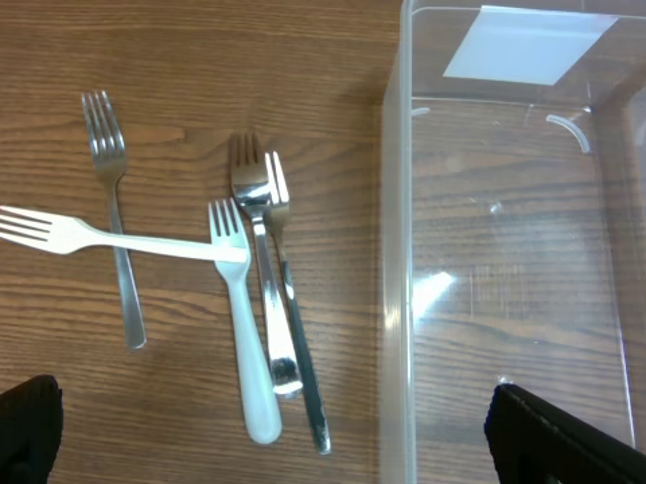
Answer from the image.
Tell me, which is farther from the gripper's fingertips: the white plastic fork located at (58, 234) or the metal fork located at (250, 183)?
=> white plastic fork
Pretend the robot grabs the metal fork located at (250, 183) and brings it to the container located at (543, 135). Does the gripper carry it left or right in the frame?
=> right
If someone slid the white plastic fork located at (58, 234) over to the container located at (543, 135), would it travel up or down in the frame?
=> up
